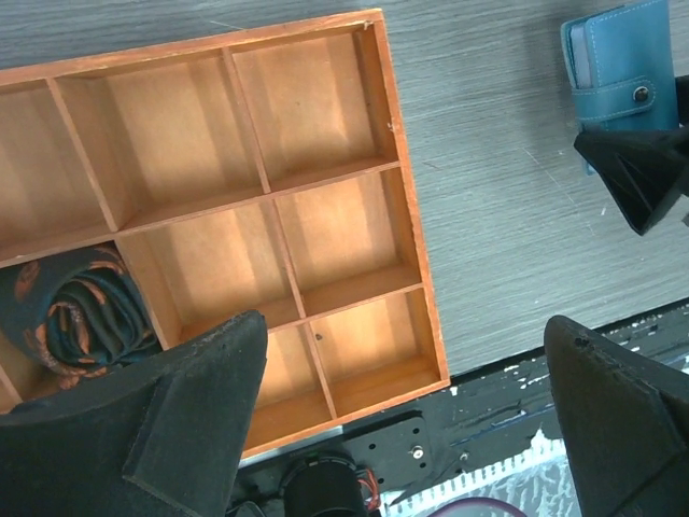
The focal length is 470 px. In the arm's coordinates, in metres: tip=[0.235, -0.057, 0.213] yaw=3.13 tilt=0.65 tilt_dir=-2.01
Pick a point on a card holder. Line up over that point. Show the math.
Card holder: at (615, 42)
Spot straight below the gripper: (323, 210)
Error right in the image ~ 0.172 m
Error up in the image ~ 0.108 m
Image right, in the arm's axes = (cos(yaw), sin(yaw)) = (cos(3.13), sin(3.13)) = (-1.000, 0.012)
Image up, in the arm's axes = (-sin(yaw), cos(yaw)) = (-0.012, -1.000)
Move = error right * image right + error up * image up = 0.172 * (-1.000, 0.012) + 0.108 * (-0.012, -1.000) = (-0.173, -0.106) m
Target = tip + move = (0.235, -0.057) + (-0.173, -0.106) = (0.062, -0.163) m
Distance to move = sqrt((-0.173)**2 + (-0.106)**2) = 0.203 m
Lined up before the move (within 0.02 m)? 0.203 >= 0.02, so no
